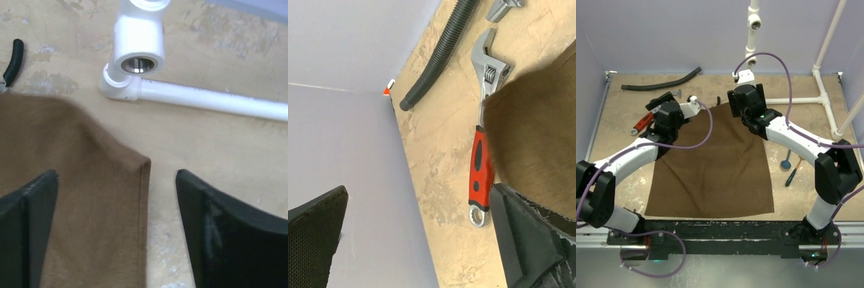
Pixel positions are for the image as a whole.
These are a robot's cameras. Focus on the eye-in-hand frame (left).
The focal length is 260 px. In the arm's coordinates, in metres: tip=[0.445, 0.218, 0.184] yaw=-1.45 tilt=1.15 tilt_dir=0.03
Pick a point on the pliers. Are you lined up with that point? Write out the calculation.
Pliers: pixel (16, 60)
Where the gripper would land if lowered vertically: (92, 194)
Error right in the image ≈ -0.097 m
Error up in the image ≈ 0.158 m
Image right, in the arm's axes = (cos(yaw), sin(yaw)) = (cos(-1.45), sin(-1.45)) = (0.121, -0.993)
Image up, in the arm's axes = (-sin(yaw), cos(yaw)) = (0.993, 0.121)
Move = error right × image right + error up × image up = -0.097 × (0.121, -0.993) + 0.158 × (0.993, 0.121) = (0.145, 0.115) m
Target = tip + move = (0.445, 0.218) + (0.145, 0.115) = (0.590, 0.333) m
Length of the move = √(0.145² + 0.115²) = 0.185 m
Lined up (within 0.02 m)? 0.185 ≥ 0.02, so no
